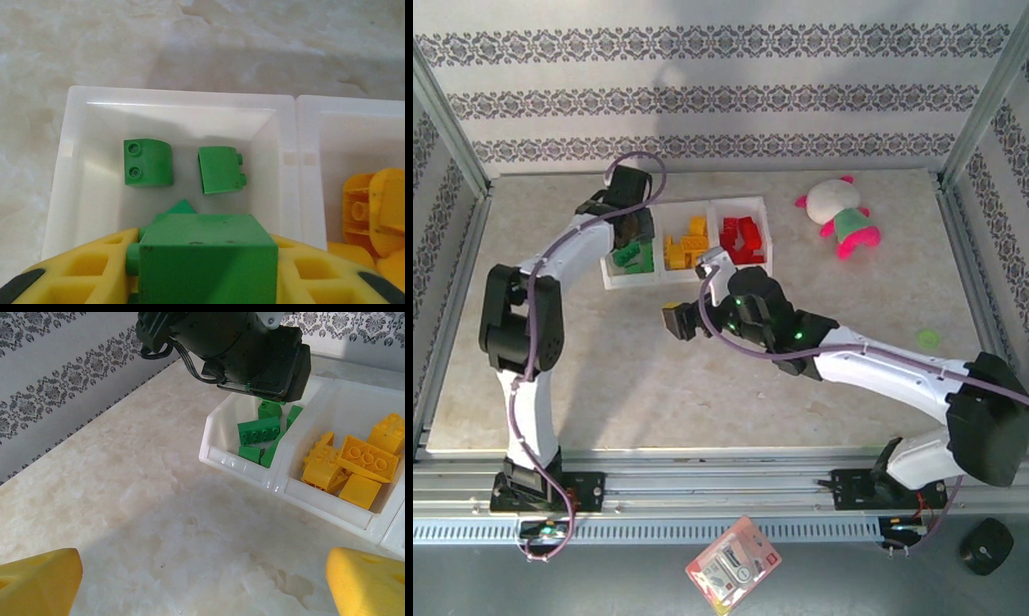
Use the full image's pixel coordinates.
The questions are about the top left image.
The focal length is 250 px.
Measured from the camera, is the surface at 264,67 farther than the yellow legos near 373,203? Yes.
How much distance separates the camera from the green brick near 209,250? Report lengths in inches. 2.4
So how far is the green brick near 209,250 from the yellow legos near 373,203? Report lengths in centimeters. 15.5
